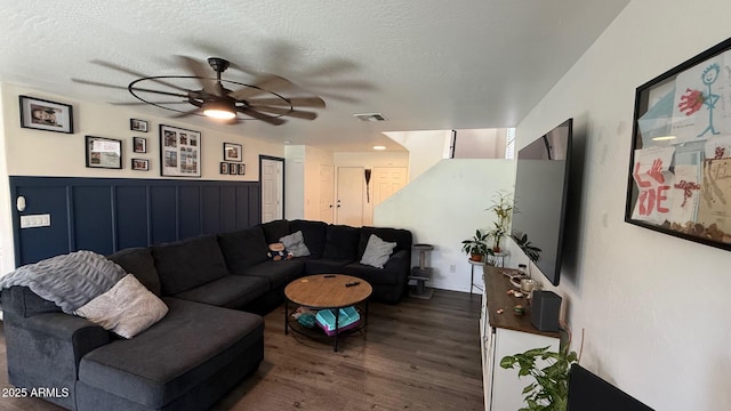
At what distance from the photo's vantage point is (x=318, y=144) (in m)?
6.61

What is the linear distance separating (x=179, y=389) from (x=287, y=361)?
995mm

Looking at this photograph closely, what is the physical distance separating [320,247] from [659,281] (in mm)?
3981

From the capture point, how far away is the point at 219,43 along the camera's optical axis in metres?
1.85

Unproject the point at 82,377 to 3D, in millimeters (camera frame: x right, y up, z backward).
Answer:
(-1663, -1011, -1790)

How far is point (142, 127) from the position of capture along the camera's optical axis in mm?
3906

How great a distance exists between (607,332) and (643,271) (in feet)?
1.27

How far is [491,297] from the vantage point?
2240 millimetres

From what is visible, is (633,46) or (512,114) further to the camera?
(512,114)

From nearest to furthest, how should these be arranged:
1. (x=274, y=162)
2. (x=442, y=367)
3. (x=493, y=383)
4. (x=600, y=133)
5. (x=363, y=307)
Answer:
(x=600, y=133)
(x=493, y=383)
(x=442, y=367)
(x=363, y=307)
(x=274, y=162)

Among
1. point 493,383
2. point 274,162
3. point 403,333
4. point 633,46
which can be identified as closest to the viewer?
point 633,46

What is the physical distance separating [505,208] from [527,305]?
2.32 metres

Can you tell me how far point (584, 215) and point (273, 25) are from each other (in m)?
1.98

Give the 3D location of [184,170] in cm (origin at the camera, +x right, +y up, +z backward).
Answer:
(-268, 52, -450)

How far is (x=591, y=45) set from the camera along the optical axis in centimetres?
169

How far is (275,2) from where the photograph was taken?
1413 mm

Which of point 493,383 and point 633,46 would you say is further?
point 493,383

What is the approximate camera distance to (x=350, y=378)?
7.82 ft

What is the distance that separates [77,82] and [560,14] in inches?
146

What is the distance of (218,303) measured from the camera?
2.78 meters

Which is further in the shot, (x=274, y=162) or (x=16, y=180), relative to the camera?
(x=274, y=162)

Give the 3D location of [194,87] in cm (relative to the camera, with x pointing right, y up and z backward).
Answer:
(-154, 107, -274)

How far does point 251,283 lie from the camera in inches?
127
